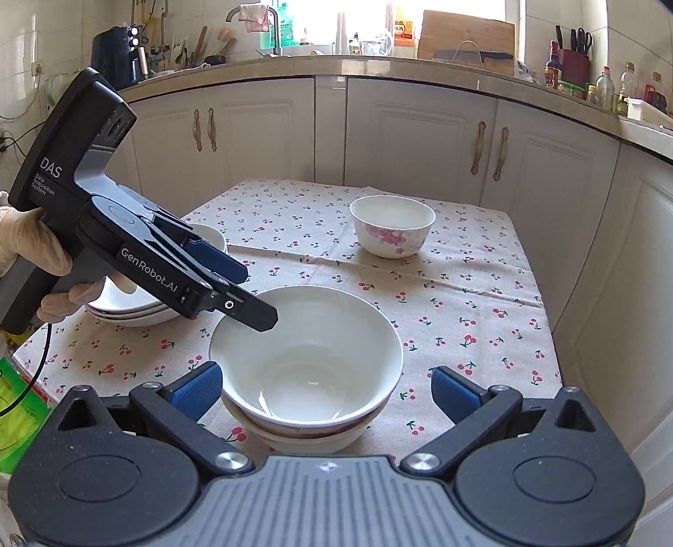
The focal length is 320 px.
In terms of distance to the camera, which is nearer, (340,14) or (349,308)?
(349,308)

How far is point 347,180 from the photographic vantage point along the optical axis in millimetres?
881

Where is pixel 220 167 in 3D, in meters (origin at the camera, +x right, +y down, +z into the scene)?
(-0.370, -0.346, 0.969)

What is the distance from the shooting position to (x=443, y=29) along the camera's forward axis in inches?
35.27

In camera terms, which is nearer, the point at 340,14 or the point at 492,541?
the point at 492,541

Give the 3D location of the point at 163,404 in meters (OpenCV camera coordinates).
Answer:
(-0.045, 0.034, 0.071)

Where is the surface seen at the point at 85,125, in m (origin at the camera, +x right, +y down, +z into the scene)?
(-0.124, -0.077, 0.114)

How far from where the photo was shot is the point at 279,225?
1.608 ft

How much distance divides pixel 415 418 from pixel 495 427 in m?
0.166

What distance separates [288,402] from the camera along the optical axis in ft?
0.616

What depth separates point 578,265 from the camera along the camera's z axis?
0.776 meters

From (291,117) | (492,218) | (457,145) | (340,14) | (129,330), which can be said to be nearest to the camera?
(129,330)

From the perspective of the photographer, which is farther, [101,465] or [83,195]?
[83,195]

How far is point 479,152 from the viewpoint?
729mm

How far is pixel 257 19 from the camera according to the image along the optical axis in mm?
931

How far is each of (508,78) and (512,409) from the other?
0.774m

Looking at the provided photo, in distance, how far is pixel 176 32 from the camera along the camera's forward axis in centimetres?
113.6

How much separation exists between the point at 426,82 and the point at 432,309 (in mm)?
624

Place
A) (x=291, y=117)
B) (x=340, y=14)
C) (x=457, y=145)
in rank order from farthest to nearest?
(x=340, y=14), (x=291, y=117), (x=457, y=145)

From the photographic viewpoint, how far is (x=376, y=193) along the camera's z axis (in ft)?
2.001

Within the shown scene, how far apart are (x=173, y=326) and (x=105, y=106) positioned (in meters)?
0.229

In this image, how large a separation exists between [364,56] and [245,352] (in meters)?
0.734

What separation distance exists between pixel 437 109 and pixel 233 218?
0.559 metres
